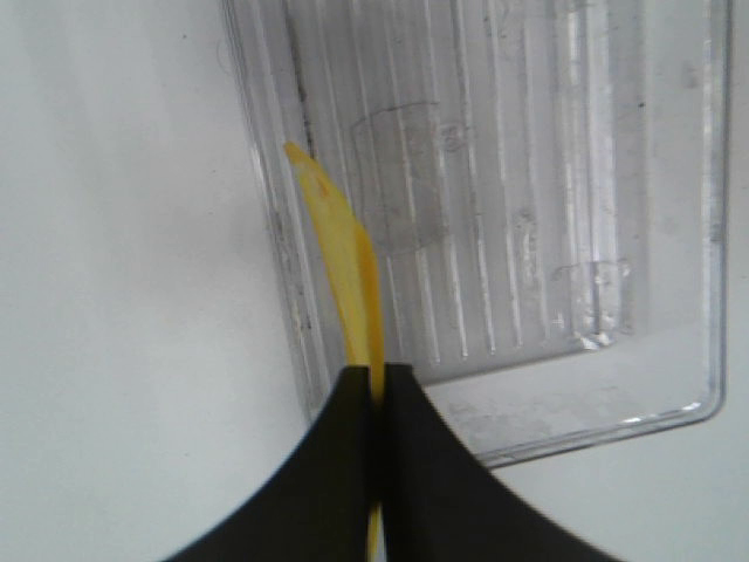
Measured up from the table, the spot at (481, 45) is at 0cm.
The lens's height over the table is 20cm.
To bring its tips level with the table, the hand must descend 10cm.
